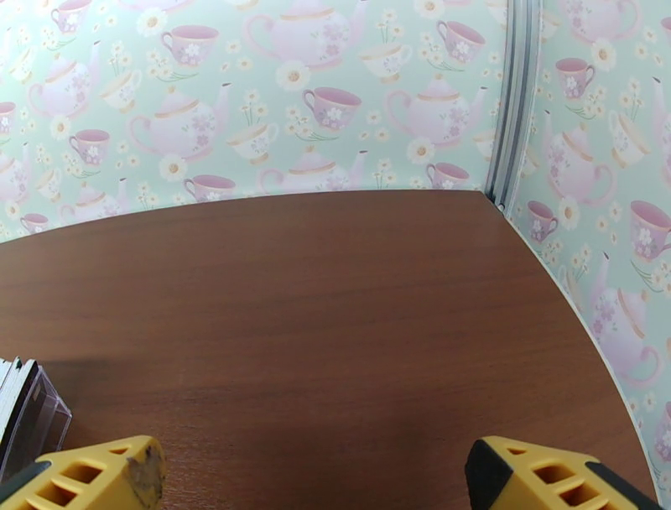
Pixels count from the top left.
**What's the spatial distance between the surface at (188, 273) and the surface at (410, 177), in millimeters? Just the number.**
318

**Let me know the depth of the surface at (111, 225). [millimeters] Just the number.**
374

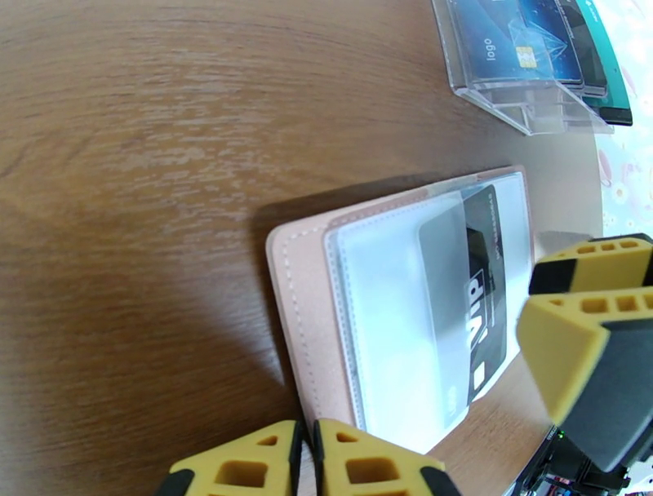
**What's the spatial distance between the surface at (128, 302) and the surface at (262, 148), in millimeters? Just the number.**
47

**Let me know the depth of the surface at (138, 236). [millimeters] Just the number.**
65

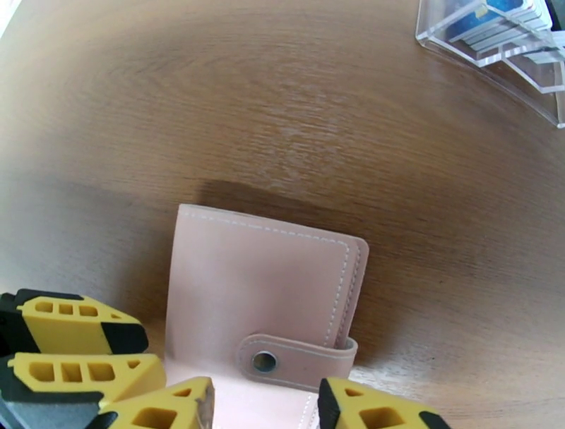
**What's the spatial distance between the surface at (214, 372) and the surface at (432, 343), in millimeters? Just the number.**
101

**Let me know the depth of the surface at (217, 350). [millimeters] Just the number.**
121

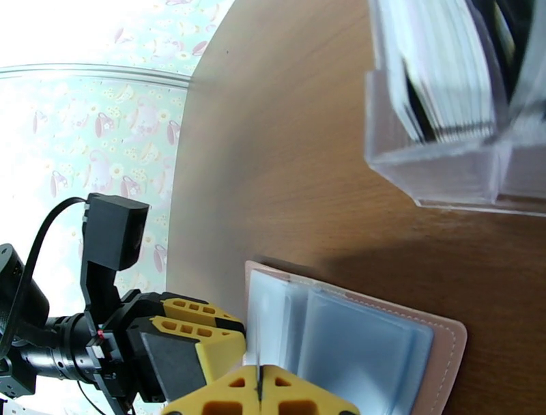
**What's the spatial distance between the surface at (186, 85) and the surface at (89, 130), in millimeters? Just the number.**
280

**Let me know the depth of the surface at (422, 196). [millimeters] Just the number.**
84

